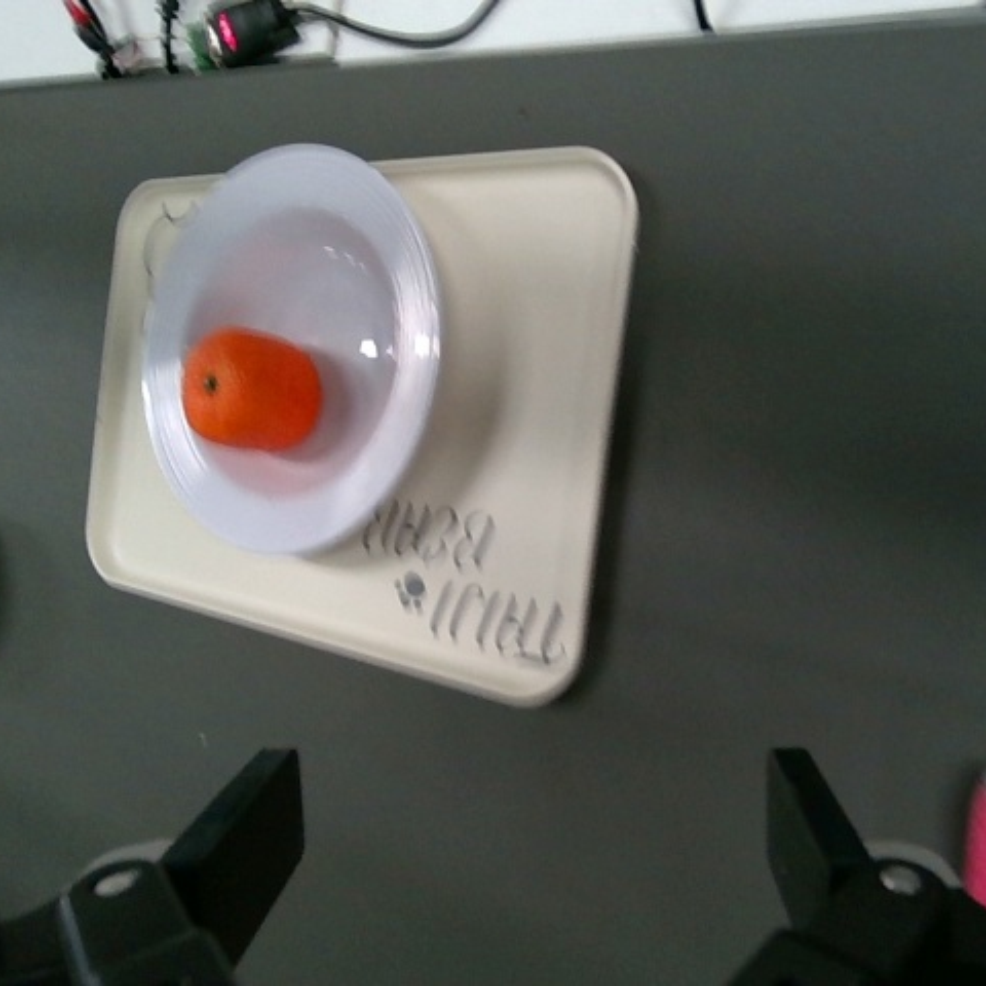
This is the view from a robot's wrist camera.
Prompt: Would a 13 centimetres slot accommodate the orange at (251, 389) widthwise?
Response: yes

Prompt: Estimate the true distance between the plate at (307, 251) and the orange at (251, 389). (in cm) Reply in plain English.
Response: It's about 10.4 centimetres.

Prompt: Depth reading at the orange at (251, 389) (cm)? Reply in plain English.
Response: Approximately 41.4 centimetres.

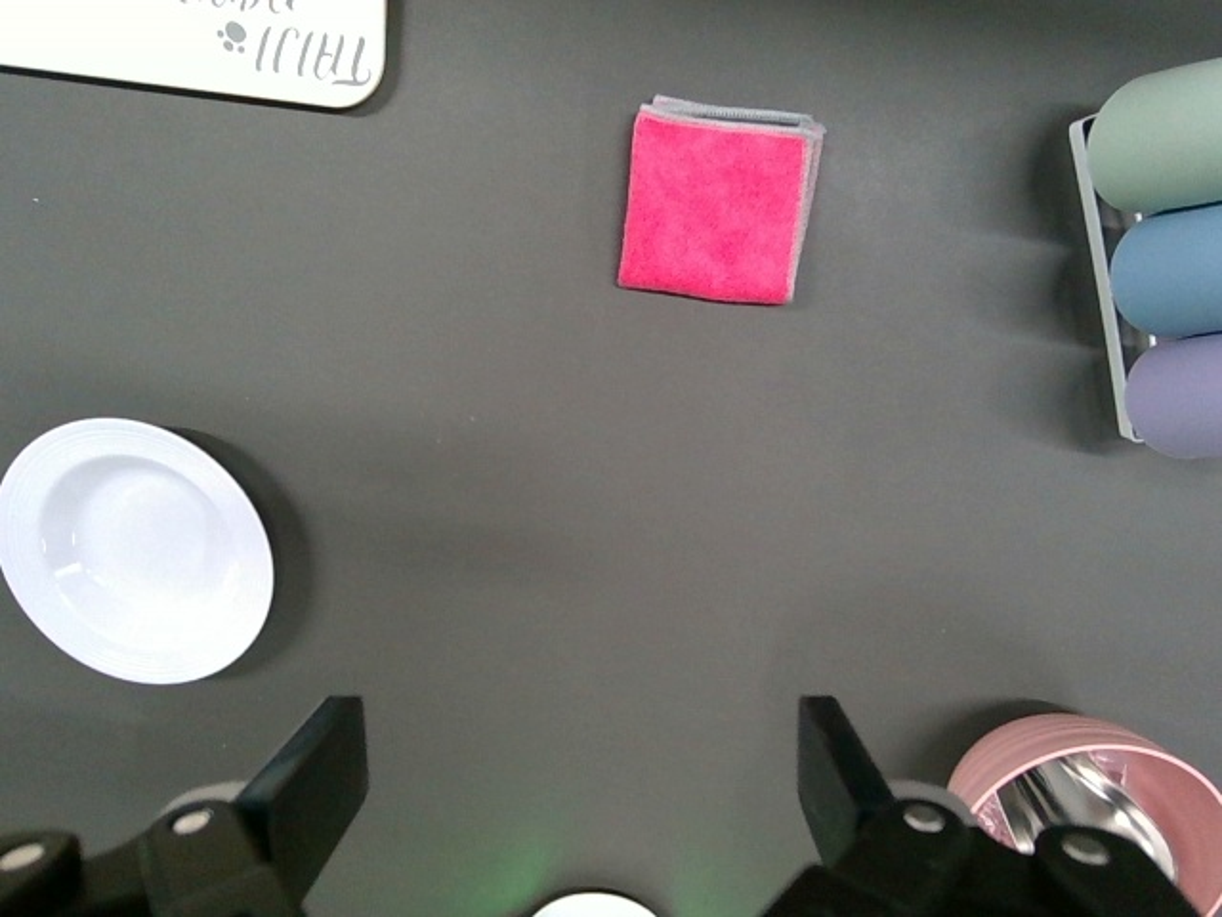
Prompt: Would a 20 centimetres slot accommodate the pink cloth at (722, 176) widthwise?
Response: yes

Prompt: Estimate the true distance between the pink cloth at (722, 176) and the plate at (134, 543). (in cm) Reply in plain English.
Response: It's about 53.5 centimetres.

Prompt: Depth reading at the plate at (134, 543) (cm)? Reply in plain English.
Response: Approximately 59.0 centimetres.

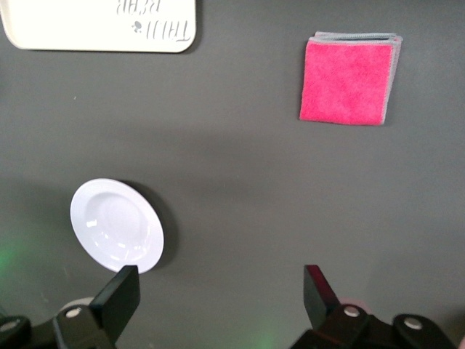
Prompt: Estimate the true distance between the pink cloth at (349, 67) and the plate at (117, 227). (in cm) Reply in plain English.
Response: It's about 53.8 centimetres.

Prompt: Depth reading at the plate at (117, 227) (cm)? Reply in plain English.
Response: Approximately 60.8 centimetres.

